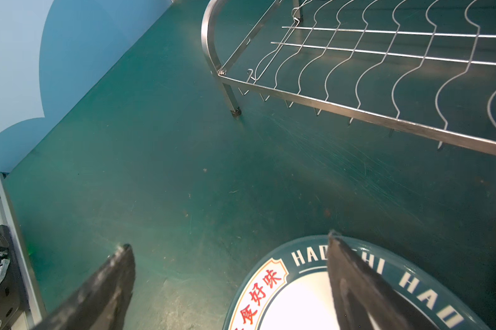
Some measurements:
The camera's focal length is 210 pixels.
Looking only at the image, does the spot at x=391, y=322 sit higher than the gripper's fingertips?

No.

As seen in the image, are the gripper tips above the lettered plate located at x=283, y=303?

Yes.

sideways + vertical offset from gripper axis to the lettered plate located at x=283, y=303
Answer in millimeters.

Move 55 millimeters to the right and 133 millimeters down.

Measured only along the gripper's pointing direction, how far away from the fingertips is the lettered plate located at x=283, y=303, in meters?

Approx. 0.052 meters.

